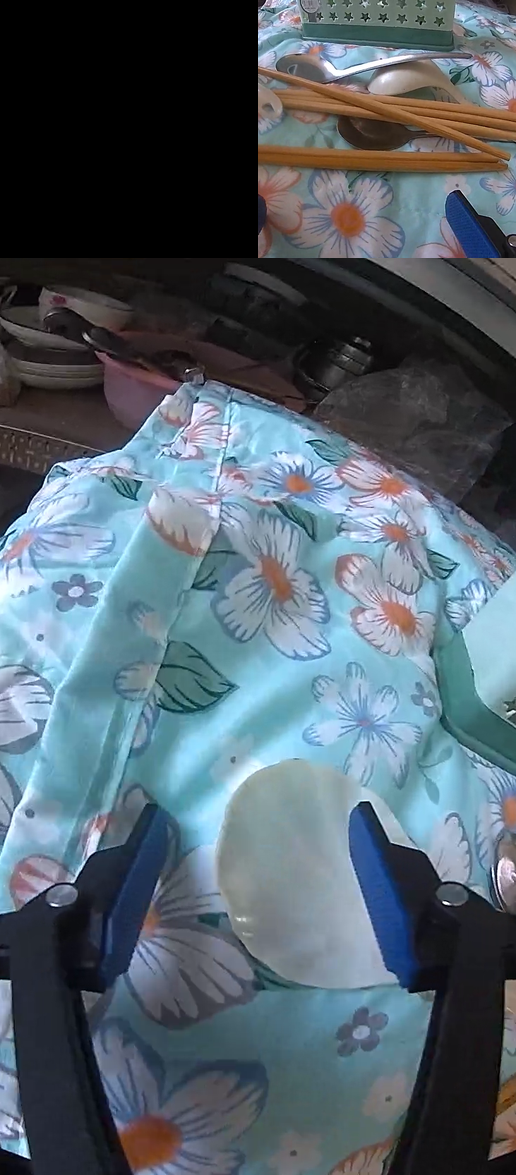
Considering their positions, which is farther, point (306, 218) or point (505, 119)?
point (505, 119)

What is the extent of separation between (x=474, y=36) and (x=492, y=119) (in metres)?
0.151

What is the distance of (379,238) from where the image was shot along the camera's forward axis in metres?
0.105

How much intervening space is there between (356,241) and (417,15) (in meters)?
0.200

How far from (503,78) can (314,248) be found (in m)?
0.203

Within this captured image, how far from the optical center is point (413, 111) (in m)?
0.151

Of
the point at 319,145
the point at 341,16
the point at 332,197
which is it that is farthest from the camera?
the point at 341,16

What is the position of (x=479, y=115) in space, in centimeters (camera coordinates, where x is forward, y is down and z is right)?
(15.3, -1.0, 6.8)

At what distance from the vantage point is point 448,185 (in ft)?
0.426

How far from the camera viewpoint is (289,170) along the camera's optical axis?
12.9 centimetres

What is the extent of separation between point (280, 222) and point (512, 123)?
0.547 ft

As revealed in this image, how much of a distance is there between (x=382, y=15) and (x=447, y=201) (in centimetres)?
17.8

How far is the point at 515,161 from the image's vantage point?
140mm

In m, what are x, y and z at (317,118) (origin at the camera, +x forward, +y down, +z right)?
(0.157, -0.008, -0.050)

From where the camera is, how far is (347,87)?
0.177 meters

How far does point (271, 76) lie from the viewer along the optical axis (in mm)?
183

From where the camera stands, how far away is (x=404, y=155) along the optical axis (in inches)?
5.38

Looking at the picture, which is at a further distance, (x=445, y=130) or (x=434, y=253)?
(x=445, y=130)

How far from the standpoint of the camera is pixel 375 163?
132mm

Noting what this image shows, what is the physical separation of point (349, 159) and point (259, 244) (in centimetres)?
7.3

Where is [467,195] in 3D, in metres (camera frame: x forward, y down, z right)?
(0.125, 0.040, 0.050)

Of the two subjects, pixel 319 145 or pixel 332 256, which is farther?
pixel 319 145

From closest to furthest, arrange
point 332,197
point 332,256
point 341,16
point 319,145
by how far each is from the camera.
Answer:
1. point 332,256
2. point 332,197
3. point 319,145
4. point 341,16
